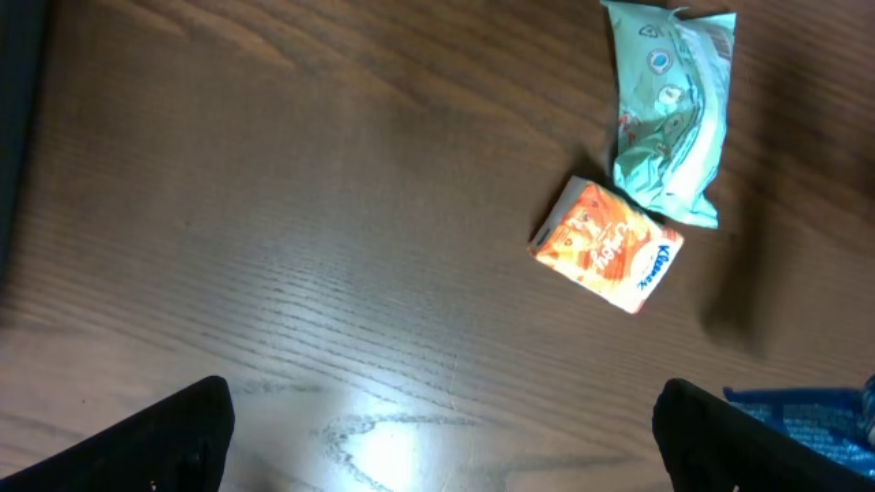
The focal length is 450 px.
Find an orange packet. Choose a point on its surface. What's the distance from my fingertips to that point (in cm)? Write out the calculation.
Where the fingertips would meet: at (437, 404), depth ≈ 9.5 cm
Orange packet: at (599, 241), depth ≈ 24.7 cm
Forward = object depth - fingertip depth = 24.7 - 9.5 = 15.2 cm
Right of the fingertips ≈ 8.9 cm
Down from the fingertips ≈ -3.7 cm
Total distance = sqrt(forward^2 + right^2 + down^2) = sqrt(15.2^2 + 8.9^2 + (-3.7)^2) = 18.0 cm
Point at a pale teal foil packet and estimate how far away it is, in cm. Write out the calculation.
Location: (673, 49)
Edges: (619, 111), (725, 119)
Apparent size = sqrt((725 - 619)^2 + (119 - 111)^2) = 106 px
Actual size ≈ 5.5 cm
Distance = focal length * actual size / apparent size = 450 * 5.5 / 106 = 23.3 cm
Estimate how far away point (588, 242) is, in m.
0.247
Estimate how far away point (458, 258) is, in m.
0.273
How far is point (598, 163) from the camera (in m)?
0.270
